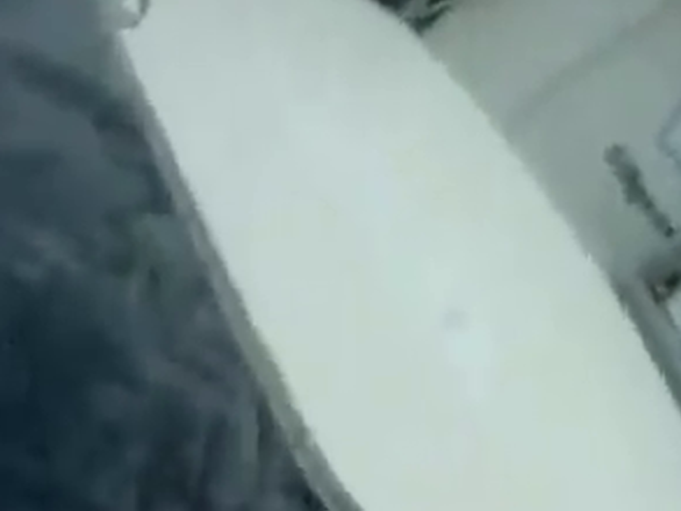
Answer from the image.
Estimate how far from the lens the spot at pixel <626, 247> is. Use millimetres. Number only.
2191
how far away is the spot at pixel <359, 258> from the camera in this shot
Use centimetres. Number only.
24.0
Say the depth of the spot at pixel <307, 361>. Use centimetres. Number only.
17.3
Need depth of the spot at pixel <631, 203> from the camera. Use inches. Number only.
85.3
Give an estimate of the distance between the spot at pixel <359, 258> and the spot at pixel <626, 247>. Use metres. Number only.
2.407
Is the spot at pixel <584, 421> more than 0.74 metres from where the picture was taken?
no
